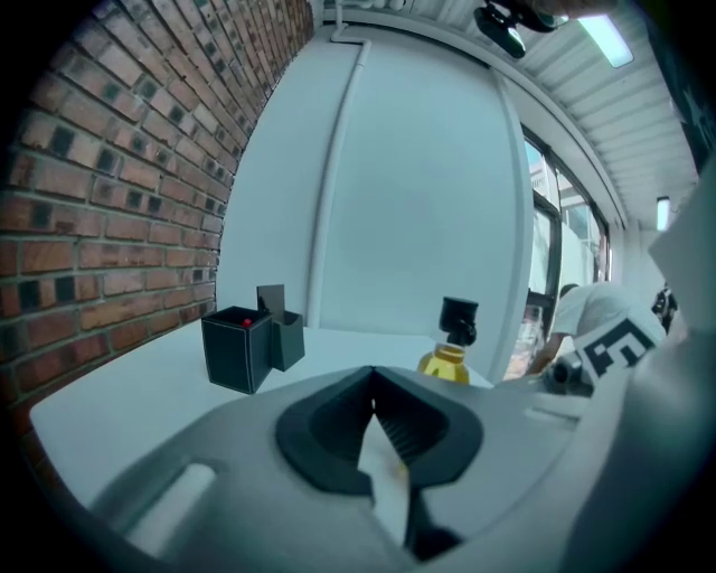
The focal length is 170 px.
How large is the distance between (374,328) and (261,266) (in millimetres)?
460

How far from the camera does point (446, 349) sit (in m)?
0.14

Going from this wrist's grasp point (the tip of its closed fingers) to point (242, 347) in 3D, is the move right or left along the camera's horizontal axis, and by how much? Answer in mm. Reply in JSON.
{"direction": "left", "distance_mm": 179}

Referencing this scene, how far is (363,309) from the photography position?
1.933 feet

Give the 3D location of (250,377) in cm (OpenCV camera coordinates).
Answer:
(-17.1, 14.0, 20.2)

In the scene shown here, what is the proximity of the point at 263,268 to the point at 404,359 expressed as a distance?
0.54 metres

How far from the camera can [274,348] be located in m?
0.28

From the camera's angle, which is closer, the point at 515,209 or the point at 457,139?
the point at 457,139

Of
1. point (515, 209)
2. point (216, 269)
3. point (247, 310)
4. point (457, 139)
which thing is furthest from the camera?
point (515, 209)

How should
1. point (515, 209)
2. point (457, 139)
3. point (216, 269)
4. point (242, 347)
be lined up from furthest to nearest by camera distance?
point (515, 209), point (457, 139), point (216, 269), point (242, 347)

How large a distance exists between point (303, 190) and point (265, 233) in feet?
0.65

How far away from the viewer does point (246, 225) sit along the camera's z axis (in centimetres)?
51.4

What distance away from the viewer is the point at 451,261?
1.989ft

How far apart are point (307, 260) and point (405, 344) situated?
1.413ft

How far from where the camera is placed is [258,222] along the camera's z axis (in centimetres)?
51.9

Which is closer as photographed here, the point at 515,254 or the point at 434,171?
the point at 434,171

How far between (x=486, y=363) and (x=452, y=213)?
0.72 m

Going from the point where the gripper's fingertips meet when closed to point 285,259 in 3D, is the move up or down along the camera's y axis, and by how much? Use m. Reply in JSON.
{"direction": "up", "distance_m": 0.137}

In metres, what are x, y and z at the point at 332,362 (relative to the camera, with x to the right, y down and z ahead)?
(-0.074, 0.181, 0.362)

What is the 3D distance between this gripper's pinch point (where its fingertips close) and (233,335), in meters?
0.21

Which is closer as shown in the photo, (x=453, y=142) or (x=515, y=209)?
(x=453, y=142)

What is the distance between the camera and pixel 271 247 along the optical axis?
531mm

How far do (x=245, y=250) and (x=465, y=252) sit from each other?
835 mm

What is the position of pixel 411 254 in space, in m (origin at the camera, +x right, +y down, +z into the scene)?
(0.166, -0.105, 0.589)

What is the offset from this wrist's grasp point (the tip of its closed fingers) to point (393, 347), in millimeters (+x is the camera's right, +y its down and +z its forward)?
(78, 141, 379)

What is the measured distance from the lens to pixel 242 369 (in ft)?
0.65

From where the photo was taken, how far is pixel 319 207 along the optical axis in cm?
52.7
